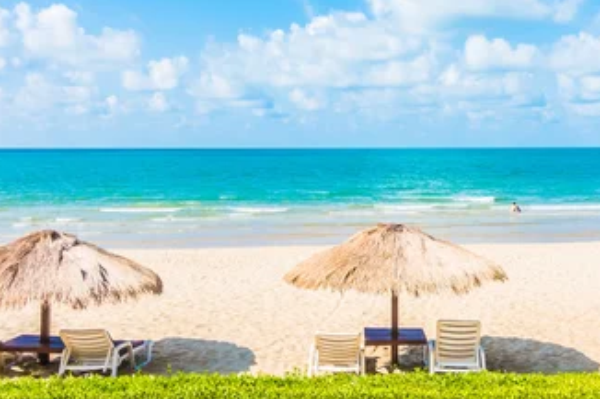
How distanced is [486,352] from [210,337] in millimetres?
4060

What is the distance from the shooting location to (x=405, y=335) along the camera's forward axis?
861 cm

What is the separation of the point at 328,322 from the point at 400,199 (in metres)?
33.0

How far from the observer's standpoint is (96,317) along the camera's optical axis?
37.8 feet

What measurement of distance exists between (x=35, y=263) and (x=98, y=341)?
118 centimetres

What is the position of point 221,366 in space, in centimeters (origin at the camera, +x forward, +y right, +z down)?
(895, -98, 216)

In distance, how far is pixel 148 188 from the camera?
56.0m

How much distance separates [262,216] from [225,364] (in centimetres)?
2311

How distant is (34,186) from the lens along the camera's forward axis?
190 ft

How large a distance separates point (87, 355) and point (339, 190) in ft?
145

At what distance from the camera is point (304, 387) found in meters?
4.92

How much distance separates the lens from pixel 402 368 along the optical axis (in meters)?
8.60

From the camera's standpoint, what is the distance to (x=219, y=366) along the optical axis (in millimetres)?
8949

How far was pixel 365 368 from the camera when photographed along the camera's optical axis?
27.2ft

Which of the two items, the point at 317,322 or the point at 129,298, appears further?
the point at 317,322

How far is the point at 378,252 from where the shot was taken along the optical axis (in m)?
8.26

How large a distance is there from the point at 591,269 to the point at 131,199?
34.7 meters

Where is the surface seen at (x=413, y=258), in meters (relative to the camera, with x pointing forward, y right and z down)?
(8.18, 1.41, 0.73)

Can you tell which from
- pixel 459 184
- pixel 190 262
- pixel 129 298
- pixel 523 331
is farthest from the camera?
pixel 459 184

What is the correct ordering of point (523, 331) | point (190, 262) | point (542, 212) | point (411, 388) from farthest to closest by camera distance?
point (542, 212)
point (190, 262)
point (523, 331)
point (411, 388)

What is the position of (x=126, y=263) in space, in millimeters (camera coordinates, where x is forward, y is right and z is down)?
(8763, -2148, 795)

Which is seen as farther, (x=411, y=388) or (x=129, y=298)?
(x=129, y=298)

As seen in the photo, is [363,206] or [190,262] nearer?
[190,262]
